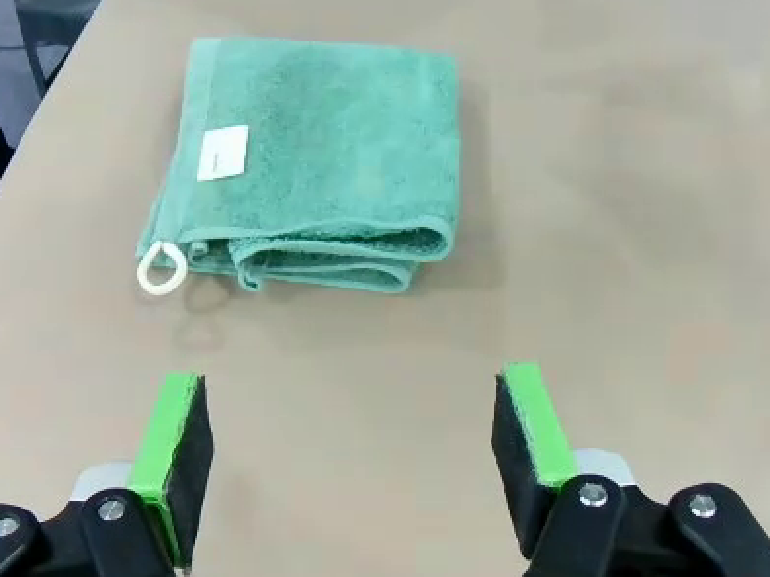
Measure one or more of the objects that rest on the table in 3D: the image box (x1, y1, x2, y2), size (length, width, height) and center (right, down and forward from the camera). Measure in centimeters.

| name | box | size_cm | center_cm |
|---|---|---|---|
| green towel | [137, 39, 459, 293] | [18.0, 16.8, 4.2] | [-4.6, -8.1, 42.3] |

